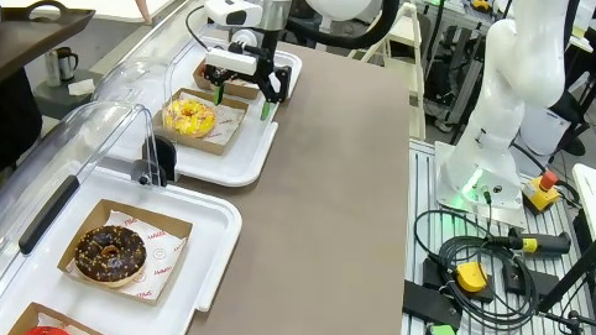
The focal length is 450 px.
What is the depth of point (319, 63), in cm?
101.5
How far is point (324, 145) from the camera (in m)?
0.804
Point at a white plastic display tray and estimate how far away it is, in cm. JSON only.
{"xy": [34, 278], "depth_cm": 53.9}
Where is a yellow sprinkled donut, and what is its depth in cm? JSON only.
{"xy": [187, 118], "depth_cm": 75.8}
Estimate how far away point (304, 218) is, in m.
0.681
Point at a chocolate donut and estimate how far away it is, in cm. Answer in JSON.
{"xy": [110, 251], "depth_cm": 55.8}
